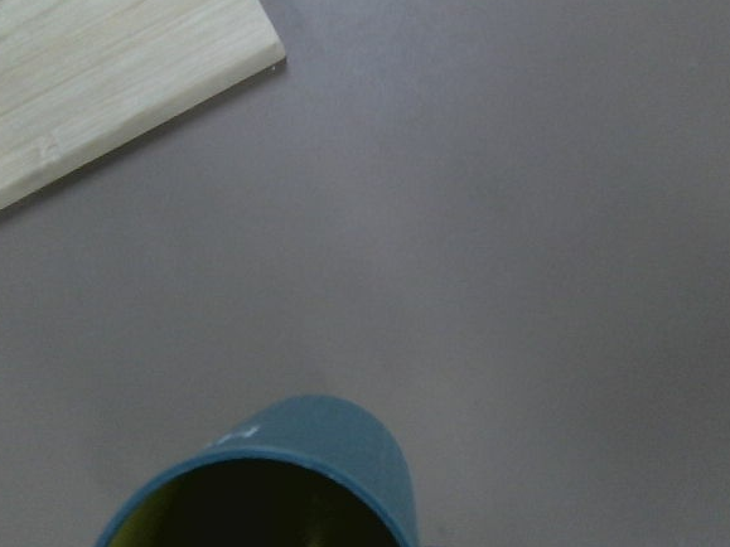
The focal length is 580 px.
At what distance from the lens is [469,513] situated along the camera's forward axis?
29.9cm

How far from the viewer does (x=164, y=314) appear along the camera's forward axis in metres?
0.325

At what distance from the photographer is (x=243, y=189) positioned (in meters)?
0.329

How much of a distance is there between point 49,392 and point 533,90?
317mm

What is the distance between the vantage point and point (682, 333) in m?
0.300

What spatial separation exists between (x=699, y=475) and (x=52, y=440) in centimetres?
34.1

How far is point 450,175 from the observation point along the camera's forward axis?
32.0cm

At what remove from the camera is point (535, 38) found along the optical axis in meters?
0.324

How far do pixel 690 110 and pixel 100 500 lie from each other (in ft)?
1.253

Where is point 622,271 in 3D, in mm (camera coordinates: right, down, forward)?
(135, -1, 306)

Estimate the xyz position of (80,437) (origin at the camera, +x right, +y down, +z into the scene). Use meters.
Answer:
(-0.156, 0.090, 0.322)

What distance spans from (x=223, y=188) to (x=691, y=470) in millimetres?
287

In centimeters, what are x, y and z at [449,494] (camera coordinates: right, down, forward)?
(4.3, 11.4, 30.1)

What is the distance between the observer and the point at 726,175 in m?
0.306

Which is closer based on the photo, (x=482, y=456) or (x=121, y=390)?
(x=482, y=456)

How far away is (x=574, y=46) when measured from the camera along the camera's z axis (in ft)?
1.055

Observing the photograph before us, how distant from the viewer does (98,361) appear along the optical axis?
0.326 m

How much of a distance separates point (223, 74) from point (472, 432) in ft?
0.777

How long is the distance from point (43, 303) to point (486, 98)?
0.903 feet
